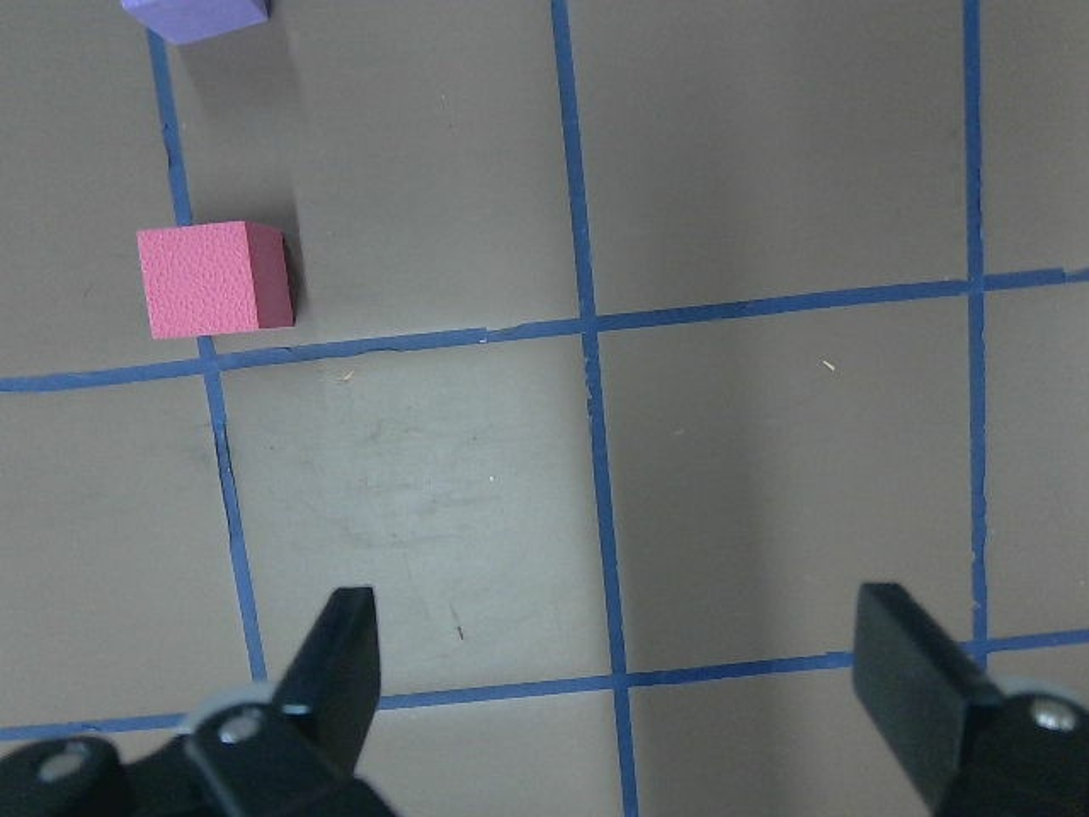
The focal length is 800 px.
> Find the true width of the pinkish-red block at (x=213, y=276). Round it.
0.08 m
